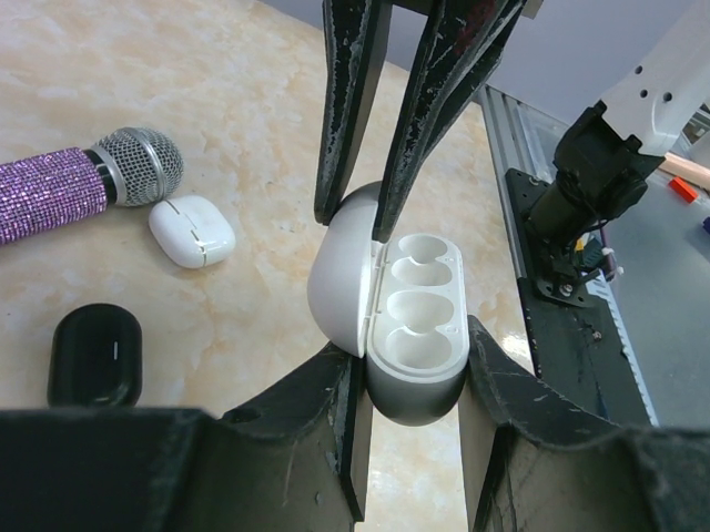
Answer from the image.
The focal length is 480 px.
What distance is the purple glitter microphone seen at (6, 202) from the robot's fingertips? I estimate 24.3 cm.
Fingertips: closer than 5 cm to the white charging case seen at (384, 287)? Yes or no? yes
